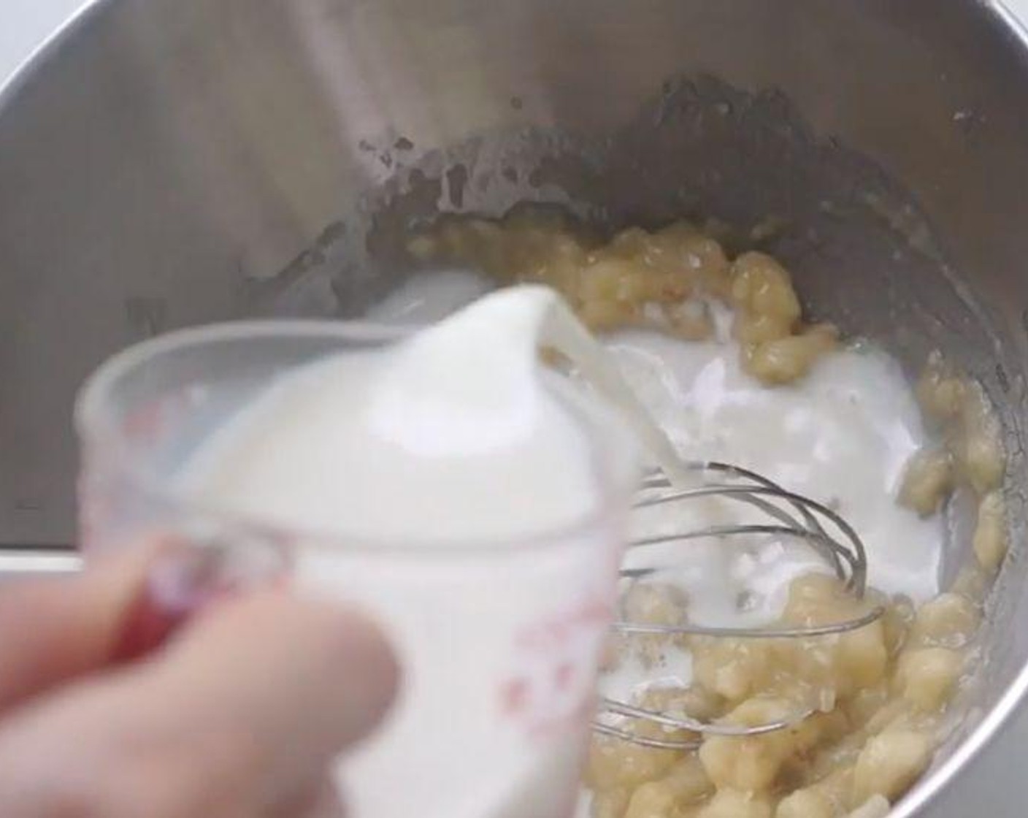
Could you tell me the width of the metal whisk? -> Looks like 0.06 meters.
